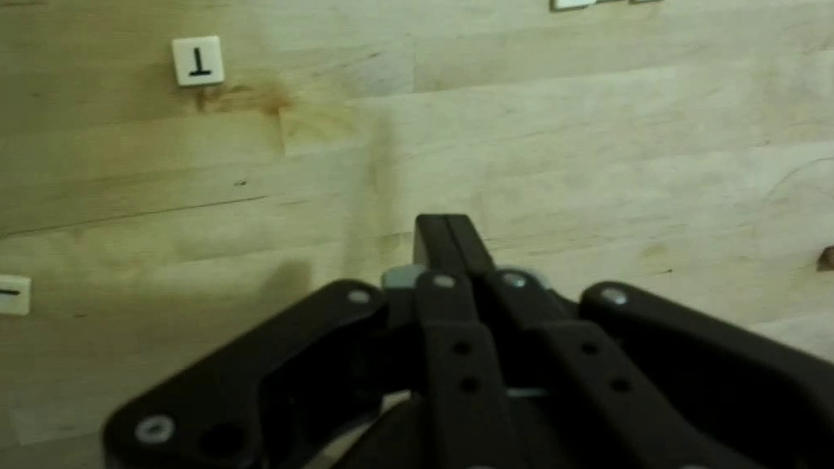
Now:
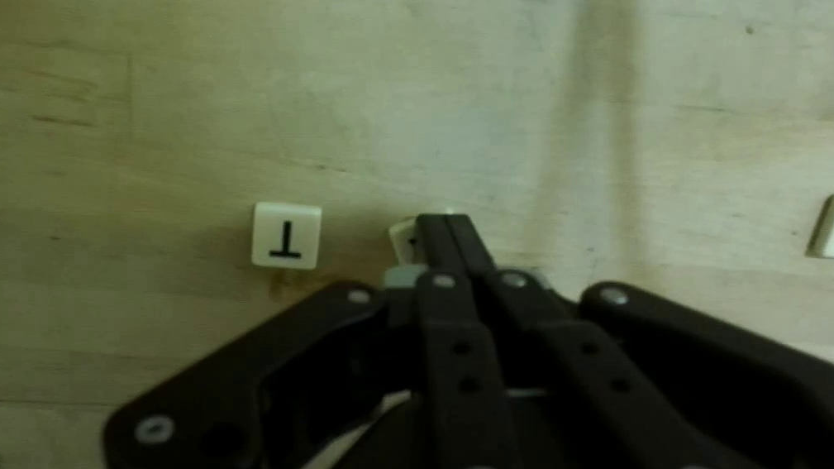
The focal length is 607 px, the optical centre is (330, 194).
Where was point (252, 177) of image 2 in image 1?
[165, 22]
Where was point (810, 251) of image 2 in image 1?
[554, 8]
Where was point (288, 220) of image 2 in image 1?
[196, 47]
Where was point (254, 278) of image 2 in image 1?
[184, 98]
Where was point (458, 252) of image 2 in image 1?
on the gripper
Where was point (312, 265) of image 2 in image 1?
[221, 78]
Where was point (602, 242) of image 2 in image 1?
[415, 27]
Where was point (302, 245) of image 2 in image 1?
[211, 64]
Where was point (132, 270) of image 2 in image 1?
[96, 109]
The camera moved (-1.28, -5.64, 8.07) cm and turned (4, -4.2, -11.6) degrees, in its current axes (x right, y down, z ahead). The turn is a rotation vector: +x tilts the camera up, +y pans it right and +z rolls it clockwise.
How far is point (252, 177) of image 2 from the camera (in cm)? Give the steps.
Same point in image 1: (165, 22)
Lens distortion: small
With the camera's turn undone = (165, 22) rotated by (-4, 4.2, 11.6) degrees = (246, 45)
Parallax in y = 45 − 177 = -132 px
Pixels from centre = 45 − 194 = -149 px
Depth = (focal length × move down − pixels from centre × move ahead) / parallax = (607 × (-5.64) − (-149) × 8.07) / (-132) = (-3423.48 − (-1202.43)) / (-132) = -2221.05 / (-132) = 16.8 cm
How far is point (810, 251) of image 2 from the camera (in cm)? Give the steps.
Same point in image 1: (554, 8)
Lens distortion: small
With the camera's turn undone = (554, 8) rotated by (-4, 4.2, 11.6) degrees = (631, 102)
Parallax in x = 631 − 810 = -179 px
Pixels from centre = 631 − 330 = 301 px
Depth = (focal length × move right − pixels from centre × move ahead) / parallax = (607 × (-1.28) − 301 × 8.07) / (-179) = (-776.96 − 2429.07) / (-179) = -3206.03 / (-179) = 17.9 cm
